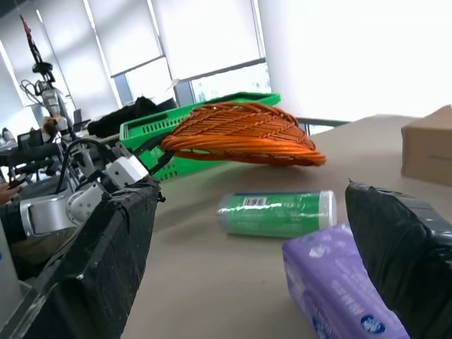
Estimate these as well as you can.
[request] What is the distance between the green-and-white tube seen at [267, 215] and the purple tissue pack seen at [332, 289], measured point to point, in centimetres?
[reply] About 15.3 centimetres.
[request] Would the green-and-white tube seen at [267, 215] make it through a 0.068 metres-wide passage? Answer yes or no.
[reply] Yes
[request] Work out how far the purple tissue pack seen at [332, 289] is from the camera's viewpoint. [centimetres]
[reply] 17.7 centimetres.
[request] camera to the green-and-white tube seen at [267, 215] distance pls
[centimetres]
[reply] 32.7 centimetres.
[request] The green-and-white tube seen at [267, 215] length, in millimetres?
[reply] It's about 139 millimetres long.
